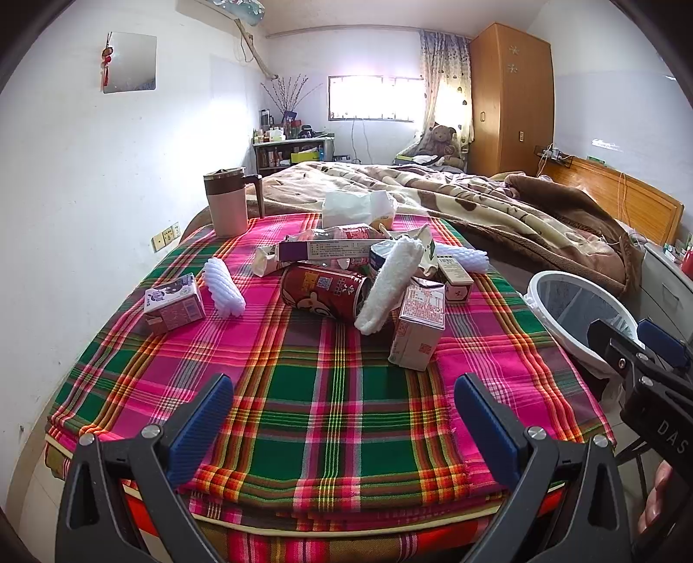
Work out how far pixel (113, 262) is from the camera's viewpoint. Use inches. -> Somewhere near 36.1 in.
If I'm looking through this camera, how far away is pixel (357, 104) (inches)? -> 86.9 in.
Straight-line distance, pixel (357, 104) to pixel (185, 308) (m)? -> Looks like 2.818 m.
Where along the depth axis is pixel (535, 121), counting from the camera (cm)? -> The camera is 136.4 cm from pixel (535, 121).
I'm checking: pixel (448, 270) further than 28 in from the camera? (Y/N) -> N
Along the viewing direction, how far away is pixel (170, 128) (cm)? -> About 108.0 cm from the camera.
